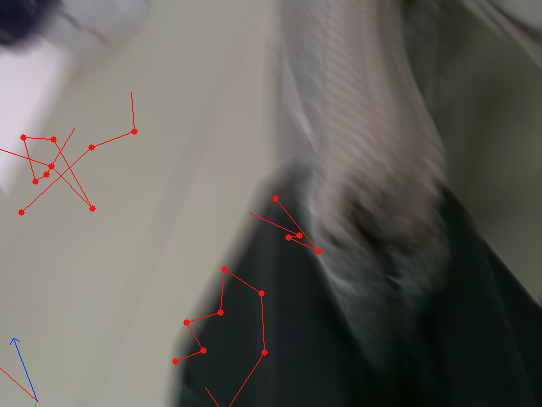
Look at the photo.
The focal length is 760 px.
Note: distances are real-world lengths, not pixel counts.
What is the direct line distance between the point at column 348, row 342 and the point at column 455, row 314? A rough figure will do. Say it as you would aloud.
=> One centimetre.
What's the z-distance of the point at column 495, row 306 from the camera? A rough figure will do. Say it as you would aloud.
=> Seven centimetres.
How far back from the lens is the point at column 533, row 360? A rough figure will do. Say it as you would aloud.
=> Six centimetres.
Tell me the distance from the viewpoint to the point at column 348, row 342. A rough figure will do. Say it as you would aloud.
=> Six centimetres.
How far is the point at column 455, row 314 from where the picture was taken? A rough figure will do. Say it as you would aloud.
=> Six centimetres.
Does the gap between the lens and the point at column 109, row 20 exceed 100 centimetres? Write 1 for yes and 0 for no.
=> 0
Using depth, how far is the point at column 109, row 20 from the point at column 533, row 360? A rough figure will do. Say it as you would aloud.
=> Sixty centimetres.
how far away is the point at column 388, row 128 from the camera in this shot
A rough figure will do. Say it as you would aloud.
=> Six centimetres.
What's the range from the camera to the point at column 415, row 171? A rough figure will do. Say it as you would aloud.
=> Six centimetres.
